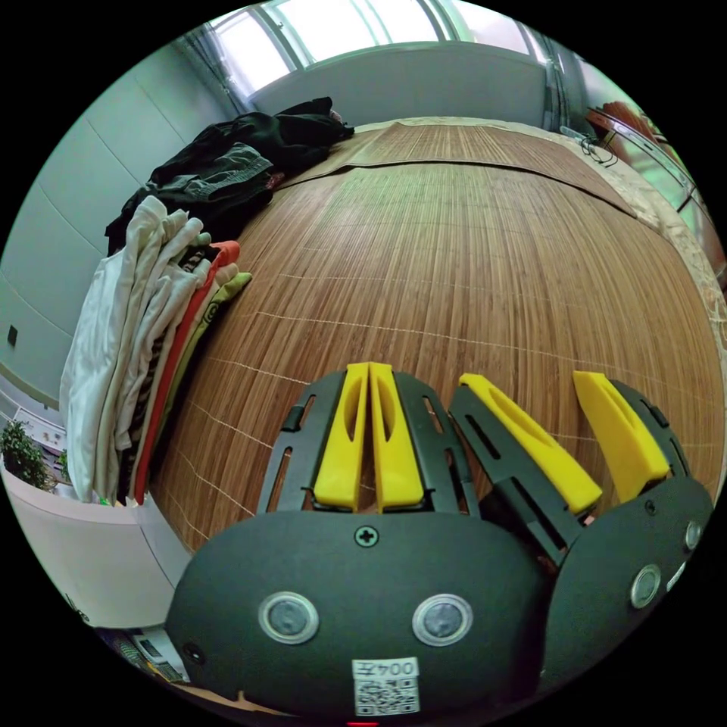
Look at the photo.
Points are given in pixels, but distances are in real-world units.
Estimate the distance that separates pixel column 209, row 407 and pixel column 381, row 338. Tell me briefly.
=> About 0.297 m.
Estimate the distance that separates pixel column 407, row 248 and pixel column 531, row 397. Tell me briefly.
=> About 0.277 m.
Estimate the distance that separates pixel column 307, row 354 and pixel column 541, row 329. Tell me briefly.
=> About 0.301 m.
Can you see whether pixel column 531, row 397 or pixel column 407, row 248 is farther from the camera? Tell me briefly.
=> Farther: pixel column 407, row 248
